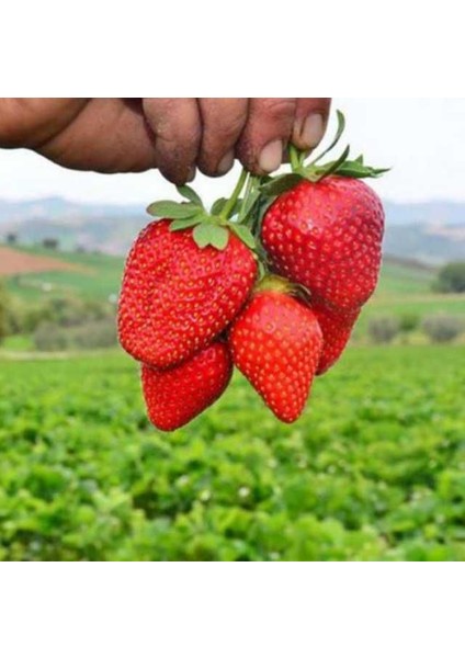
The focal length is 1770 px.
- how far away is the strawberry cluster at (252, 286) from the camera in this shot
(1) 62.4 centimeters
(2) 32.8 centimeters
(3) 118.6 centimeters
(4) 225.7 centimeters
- 1
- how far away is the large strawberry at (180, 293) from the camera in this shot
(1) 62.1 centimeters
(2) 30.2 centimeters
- 1
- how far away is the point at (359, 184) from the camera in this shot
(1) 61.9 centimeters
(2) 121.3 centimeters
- 1
